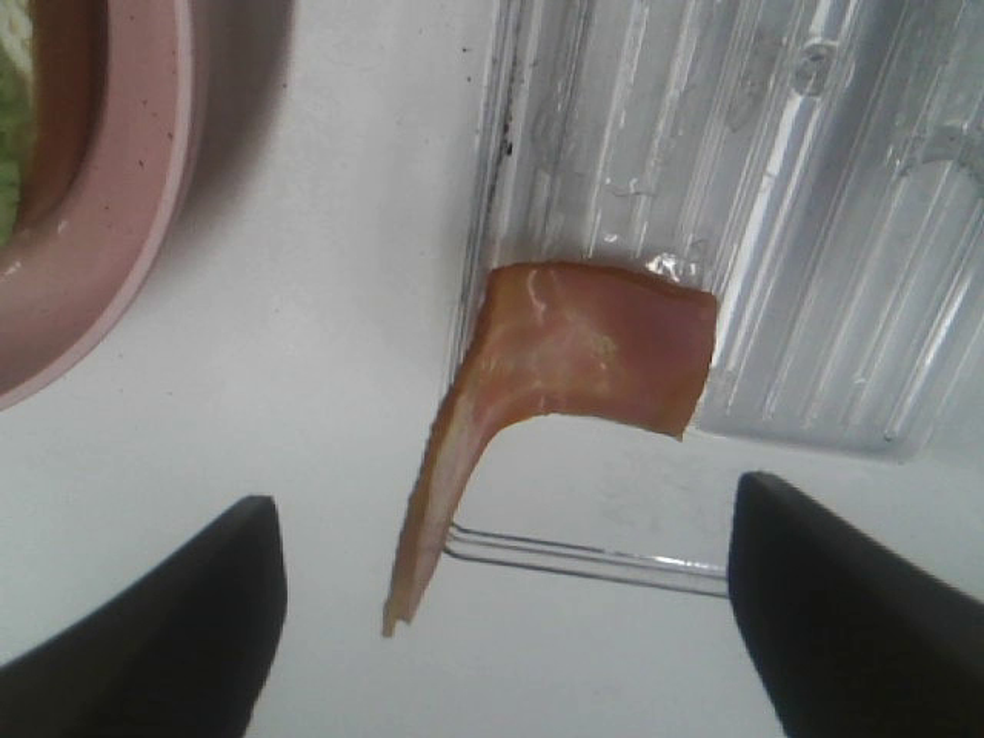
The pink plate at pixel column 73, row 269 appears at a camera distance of 182 millimetres.
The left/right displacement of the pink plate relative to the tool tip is 97 millimetres to the left.
